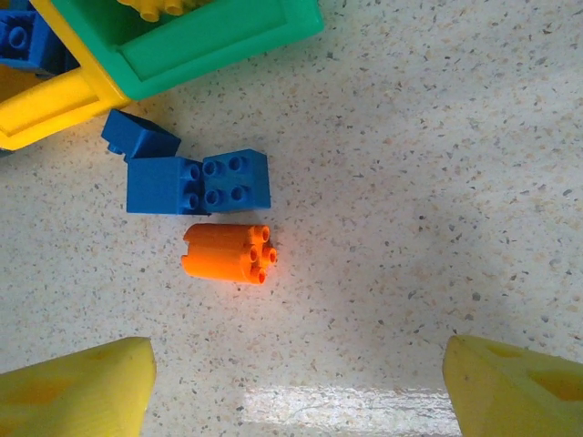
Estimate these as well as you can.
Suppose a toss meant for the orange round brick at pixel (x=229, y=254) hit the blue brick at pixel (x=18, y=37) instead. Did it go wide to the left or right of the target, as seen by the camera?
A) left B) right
A
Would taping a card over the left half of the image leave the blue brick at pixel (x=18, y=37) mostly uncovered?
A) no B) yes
A
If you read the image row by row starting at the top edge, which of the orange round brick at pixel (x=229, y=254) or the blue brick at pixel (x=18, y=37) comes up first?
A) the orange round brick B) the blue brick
B
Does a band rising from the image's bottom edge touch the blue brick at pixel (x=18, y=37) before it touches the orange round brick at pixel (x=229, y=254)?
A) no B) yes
A
